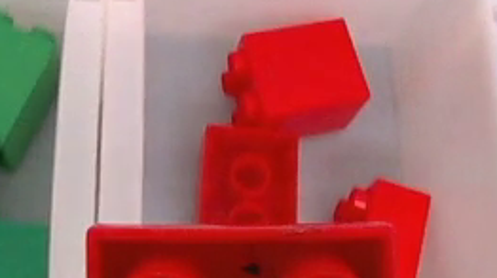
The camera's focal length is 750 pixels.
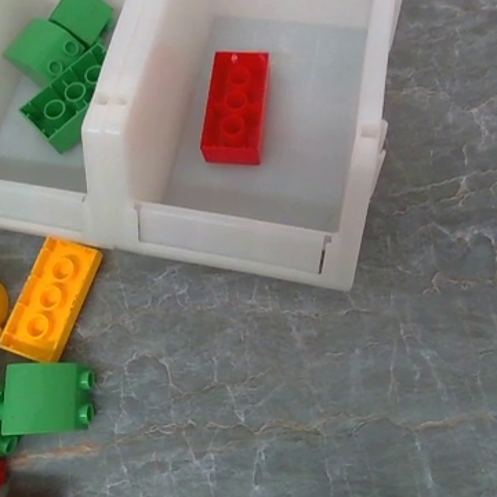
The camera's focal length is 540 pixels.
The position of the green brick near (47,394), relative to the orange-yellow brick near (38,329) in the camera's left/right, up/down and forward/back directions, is 16 millimetres to the right, 24 millimetres down and 31 millimetres back.
